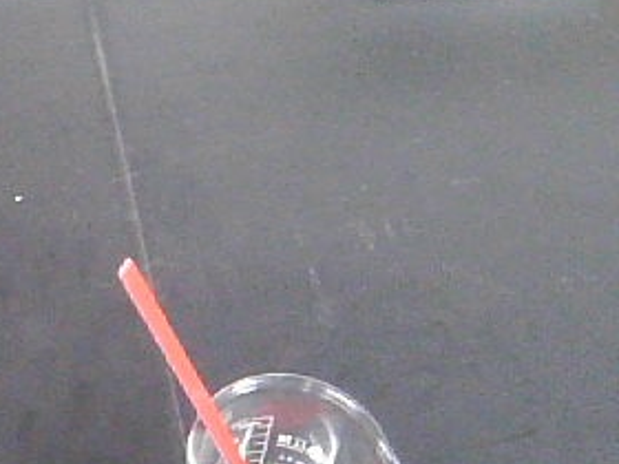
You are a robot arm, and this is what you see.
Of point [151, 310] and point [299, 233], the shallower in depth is point [151, 310].
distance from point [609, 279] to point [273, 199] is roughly 14.4 centimeters
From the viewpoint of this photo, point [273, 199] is 48.8 centimeters away.
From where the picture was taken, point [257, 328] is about 43.6 centimeters away.
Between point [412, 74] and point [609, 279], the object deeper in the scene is point [412, 74].
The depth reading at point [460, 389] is 43.2 centimeters.
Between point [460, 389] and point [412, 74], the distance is 19.2 centimeters.
